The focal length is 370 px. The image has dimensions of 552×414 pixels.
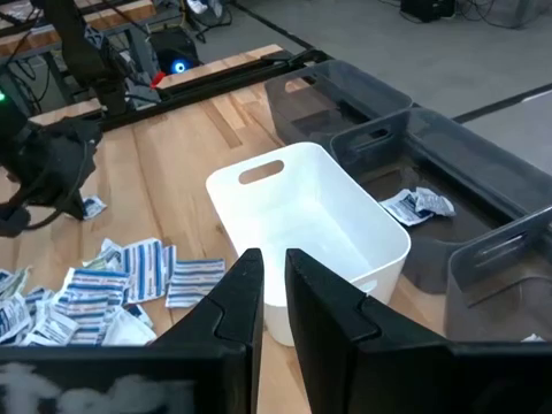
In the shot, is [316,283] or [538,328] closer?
[316,283]

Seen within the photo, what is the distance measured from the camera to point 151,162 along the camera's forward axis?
59.6cm

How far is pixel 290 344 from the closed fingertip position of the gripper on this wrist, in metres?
0.25

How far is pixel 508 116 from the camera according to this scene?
214.0 cm

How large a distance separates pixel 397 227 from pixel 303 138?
24.5cm

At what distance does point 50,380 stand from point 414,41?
137.96 inches

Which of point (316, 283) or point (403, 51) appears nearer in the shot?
point (316, 283)

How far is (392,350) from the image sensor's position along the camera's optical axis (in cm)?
5.5

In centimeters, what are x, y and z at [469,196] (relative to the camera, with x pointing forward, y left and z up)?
(44.2, -22.0, 1.2)

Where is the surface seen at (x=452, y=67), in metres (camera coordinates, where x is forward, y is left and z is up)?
(2.654, -1.210, 0.964)

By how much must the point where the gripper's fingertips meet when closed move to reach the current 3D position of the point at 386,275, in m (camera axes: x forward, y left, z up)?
(0.197, -0.087, -0.037)

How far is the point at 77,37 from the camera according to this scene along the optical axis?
571 millimetres

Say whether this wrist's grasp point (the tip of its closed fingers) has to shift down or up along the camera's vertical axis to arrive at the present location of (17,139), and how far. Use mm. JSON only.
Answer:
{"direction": "up", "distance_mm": 91}

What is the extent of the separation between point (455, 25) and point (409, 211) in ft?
11.28

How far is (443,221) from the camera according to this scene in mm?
429

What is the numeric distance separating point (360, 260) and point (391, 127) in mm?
175

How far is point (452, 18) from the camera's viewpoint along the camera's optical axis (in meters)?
3.34

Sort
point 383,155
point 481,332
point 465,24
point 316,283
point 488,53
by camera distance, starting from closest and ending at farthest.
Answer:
point 316,283 → point 481,332 → point 383,155 → point 488,53 → point 465,24

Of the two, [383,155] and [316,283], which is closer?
[316,283]

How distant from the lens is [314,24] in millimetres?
3727

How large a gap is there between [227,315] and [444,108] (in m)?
2.49

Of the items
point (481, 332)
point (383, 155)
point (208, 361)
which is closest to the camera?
point (208, 361)

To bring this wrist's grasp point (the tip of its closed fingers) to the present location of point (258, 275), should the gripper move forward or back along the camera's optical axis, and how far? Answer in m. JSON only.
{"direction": "back", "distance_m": 0.023}

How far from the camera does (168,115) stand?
71.0 centimetres

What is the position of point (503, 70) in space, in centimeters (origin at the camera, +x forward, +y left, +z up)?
(251.8, -146.6, 88.4)

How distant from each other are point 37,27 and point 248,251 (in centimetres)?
183.7

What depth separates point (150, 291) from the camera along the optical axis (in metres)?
0.40
